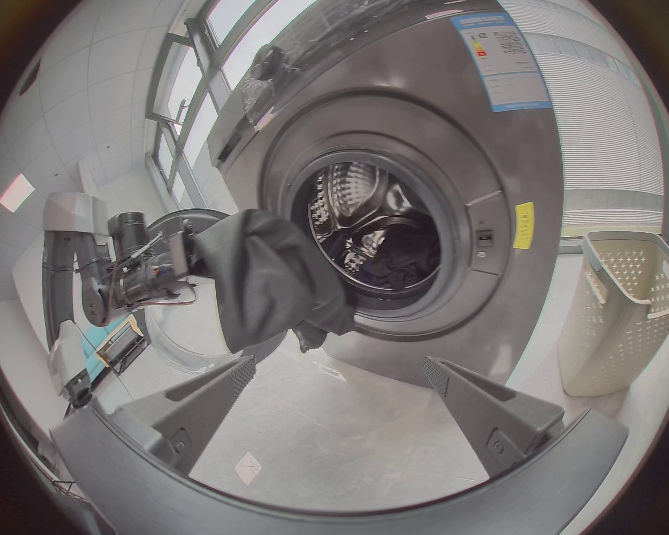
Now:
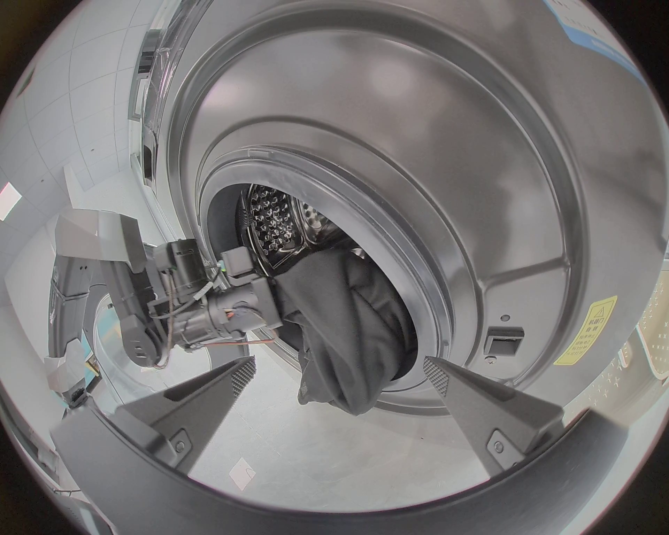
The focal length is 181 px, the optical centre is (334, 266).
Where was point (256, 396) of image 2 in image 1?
[282, 369]
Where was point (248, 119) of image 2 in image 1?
[362, 129]
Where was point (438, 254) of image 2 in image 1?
[446, 190]
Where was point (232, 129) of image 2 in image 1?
[348, 131]
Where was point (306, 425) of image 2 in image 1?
[333, 388]
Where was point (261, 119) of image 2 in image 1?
[371, 131]
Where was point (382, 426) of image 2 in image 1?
[403, 381]
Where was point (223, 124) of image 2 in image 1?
[341, 127]
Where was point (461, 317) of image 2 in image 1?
[460, 222]
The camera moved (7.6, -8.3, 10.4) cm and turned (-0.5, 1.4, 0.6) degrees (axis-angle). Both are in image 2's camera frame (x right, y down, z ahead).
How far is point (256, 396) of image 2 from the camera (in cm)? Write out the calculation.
Match in image 1: (282, 369)
Lens distortion: too large to triangulate
Depth by eye ≈ 59.9 cm
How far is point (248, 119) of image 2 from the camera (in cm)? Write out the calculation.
Match in image 1: (362, 129)
Lens distortion: too large to triangulate
Depth by eye ≈ 7.8 cm
